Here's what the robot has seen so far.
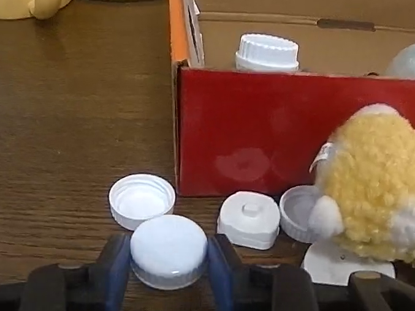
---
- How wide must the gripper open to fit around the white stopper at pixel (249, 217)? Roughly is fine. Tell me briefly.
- 3 cm
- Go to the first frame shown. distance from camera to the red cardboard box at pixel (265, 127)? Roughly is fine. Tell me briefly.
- I'd say 19 cm.
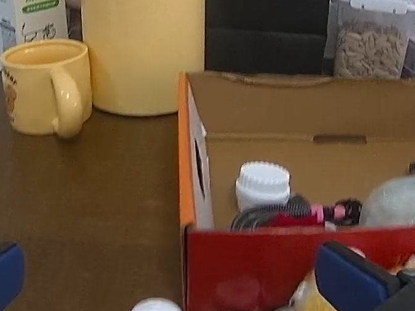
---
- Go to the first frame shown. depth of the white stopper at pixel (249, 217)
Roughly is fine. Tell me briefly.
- The white stopper at pixel (249, 217) sits about 20 cm away.
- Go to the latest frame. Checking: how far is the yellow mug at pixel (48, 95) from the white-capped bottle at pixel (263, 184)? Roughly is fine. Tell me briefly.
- They're about 23 cm apart.
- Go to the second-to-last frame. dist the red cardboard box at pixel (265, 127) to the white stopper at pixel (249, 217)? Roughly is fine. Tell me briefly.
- The distance is about 4 cm.
